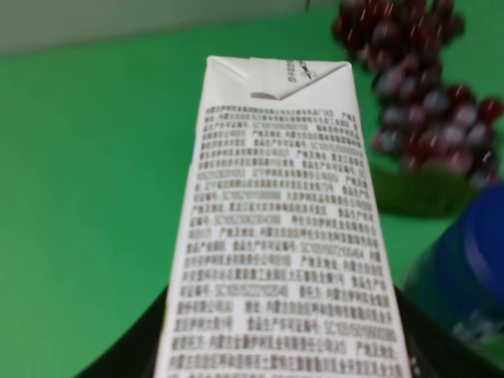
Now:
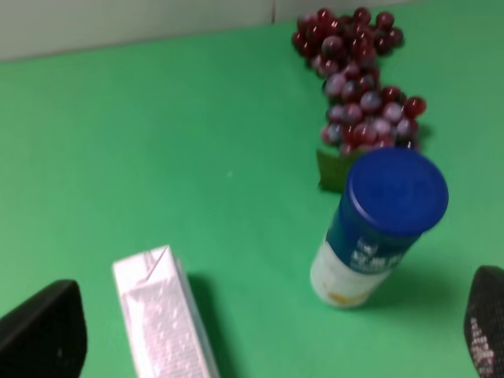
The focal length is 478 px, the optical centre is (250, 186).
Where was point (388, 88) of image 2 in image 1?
[456, 86]
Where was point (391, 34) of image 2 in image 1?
[452, 19]
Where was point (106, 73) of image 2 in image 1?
[114, 69]
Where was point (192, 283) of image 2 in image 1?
hidden
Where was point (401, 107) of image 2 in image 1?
[475, 109]
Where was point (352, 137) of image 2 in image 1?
[416, 148]
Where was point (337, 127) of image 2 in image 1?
[393, 134]
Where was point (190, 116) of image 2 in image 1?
hidden
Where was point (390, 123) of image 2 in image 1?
[463, 129]
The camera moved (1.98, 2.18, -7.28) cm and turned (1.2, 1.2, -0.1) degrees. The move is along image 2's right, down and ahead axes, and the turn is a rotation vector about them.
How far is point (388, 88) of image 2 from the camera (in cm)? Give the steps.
Match in image 1: (456, 86)
Lens distortion: small
With the camera's turn undone = (456, 86) rotated by (-1.2, -1.2, 0.1) degrees = (444, 98)
Shift in x = 444 - 388 = 56 px
Pixels from centre = 444 - 250 = 194 px
Depth = (focal length * move right - pixels from centre * move ahead) / shift = (478 * 1.98 - 194 * (-7.28)) / 56 = (946.44 - (-1412.32)) / 56 = 2358.76 / 56 = 42.1 cm
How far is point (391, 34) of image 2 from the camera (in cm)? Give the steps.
Match in image 1: (452, 19)
Lens distortion: small
With the camera's turn undone = (452, 19) rotated by (-1.2, -1.2, 0.1) degrees = (439, 32)
Shift in x = 439 - 391 = 48 px
Pixels from centre = 439 - 250 = 189 px
Depth = (focal length * move right - pixels from centre * move ahead) / shift = (478 * 1.98 - 189 * (-7.28)) / 48 = (946.44 - (-1375.92)) / 48 = 2322.36 / 48 = 48.4 cm
